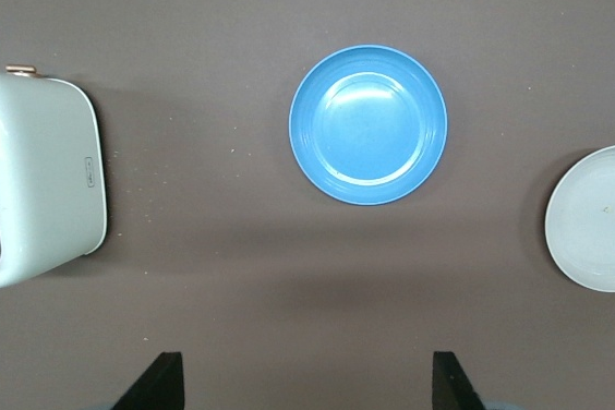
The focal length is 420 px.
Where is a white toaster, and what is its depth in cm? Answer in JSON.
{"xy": [45, 206], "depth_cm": 44.7}
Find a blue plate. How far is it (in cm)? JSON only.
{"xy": [368, 119], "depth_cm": 54.5}
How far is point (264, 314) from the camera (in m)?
0.60
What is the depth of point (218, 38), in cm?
53.7
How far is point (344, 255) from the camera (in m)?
0.58
